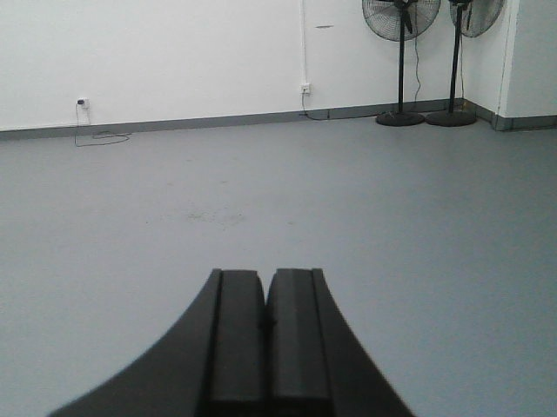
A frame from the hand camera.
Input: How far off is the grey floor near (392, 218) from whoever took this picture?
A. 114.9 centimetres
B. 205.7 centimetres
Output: B
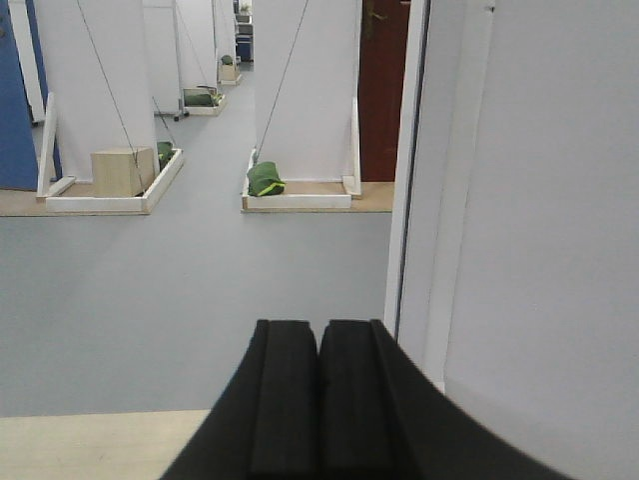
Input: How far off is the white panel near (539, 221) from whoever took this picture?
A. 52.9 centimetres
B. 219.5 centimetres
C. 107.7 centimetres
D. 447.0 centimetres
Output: A
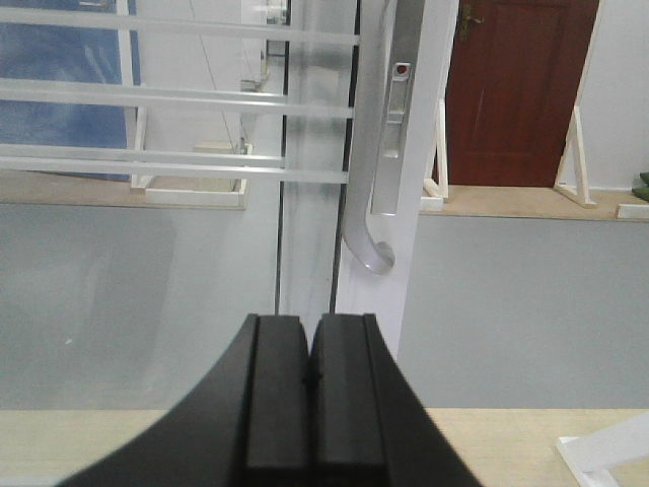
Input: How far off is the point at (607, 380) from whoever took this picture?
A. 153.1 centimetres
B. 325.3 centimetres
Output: A
